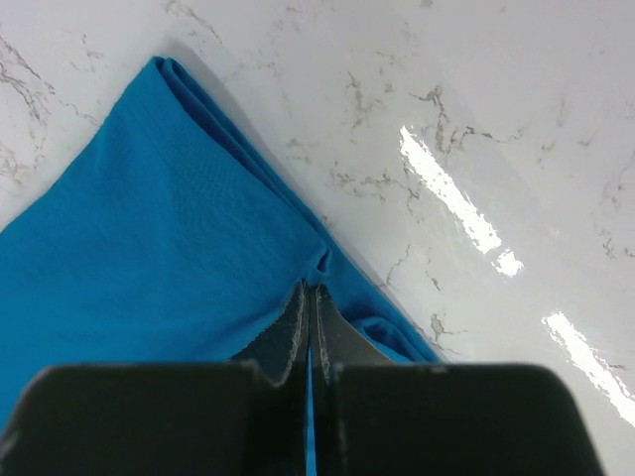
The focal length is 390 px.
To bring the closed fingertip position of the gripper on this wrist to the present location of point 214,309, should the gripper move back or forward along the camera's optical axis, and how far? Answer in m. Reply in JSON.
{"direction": "forward", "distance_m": 0.024}

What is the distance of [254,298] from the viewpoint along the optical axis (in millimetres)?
169

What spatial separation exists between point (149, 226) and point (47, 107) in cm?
6.3

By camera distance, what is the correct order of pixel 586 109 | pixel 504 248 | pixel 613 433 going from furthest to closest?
pixel 613 433 > pixel 504 248 > pixel 586 109

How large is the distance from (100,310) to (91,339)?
0.02 meters

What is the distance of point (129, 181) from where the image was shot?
158 mm

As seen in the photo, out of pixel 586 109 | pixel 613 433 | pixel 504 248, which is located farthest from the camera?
pixel 613 433

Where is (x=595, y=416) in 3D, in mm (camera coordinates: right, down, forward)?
(134, 85, 184)

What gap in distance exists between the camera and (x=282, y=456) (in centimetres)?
5.7

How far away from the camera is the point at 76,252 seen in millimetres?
170

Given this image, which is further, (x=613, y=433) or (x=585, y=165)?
(x=613, y=433)

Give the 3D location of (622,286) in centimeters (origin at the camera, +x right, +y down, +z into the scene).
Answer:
(12.8, 2.0, 16.0)

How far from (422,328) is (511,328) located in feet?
0.13

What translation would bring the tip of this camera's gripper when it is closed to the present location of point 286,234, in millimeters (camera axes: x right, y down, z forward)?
(-10, -23, 9)

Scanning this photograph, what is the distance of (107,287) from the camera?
0.570 ft

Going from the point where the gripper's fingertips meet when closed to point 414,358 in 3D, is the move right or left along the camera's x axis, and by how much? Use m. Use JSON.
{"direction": "right", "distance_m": 0.046}

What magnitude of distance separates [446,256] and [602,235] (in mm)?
61

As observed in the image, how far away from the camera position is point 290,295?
0.13m

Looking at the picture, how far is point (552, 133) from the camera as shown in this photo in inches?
5.59

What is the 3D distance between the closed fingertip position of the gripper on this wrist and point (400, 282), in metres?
0.04

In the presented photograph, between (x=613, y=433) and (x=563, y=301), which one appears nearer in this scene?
(x=563, y=301)

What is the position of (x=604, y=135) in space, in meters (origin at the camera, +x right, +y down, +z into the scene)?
(0.106, -0.038, 0.140)

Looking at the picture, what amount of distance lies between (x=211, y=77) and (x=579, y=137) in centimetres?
13.9

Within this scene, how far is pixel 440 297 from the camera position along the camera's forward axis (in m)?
0.17

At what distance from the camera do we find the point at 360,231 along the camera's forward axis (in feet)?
0.53

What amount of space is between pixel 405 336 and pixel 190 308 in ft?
0.32

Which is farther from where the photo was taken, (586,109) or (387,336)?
(387,336)
